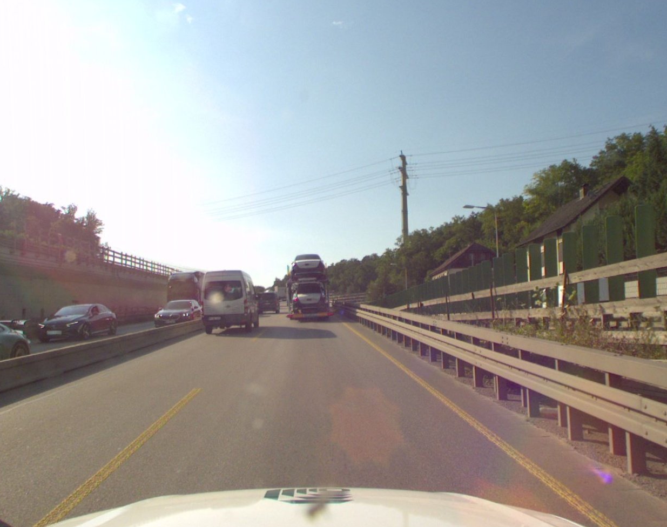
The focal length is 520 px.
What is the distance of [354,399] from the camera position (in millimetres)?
7416

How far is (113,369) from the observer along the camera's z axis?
11.0 m

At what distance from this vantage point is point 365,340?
16.1 metres

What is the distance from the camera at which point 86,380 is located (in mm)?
9350

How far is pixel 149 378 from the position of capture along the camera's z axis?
31.5ft

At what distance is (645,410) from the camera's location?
13.4 ft

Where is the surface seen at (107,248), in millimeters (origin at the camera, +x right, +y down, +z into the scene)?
(-17939, -1104, 40271)

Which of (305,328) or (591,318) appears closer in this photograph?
(591,318)

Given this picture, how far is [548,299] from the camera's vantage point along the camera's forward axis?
9374mm

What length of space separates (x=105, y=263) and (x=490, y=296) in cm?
3508

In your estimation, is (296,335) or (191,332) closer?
(296,335)

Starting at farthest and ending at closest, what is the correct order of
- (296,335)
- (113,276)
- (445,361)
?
(113,276)
(296,335)
(445,361)

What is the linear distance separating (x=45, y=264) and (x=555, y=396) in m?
31.6

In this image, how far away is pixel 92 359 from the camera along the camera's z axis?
471 inches

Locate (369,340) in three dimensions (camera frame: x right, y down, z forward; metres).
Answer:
(1.02, 2.39, 16.10)

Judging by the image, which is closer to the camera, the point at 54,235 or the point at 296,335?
the point at 296,335

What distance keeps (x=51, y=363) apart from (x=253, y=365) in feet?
13.4

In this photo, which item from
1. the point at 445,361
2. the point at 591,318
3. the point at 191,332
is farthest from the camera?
the point at 191,332

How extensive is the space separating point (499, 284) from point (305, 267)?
1694cm

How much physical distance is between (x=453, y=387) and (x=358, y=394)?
5.30ft

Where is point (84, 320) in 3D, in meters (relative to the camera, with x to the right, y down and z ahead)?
(-10.27, 2.34, 20.75)

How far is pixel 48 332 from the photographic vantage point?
65.5 feet

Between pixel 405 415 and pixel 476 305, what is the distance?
8067 millimetres
